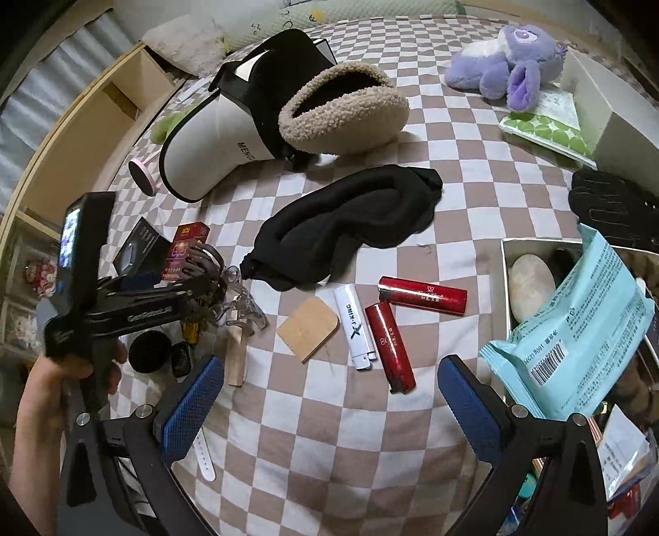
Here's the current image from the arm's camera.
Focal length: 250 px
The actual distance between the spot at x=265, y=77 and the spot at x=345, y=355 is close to 32 centimeters.
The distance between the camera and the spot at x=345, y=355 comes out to 22 centimeters.
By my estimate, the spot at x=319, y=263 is 24 centimeters from the camera.
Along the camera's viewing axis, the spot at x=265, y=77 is 22 centimeters out.
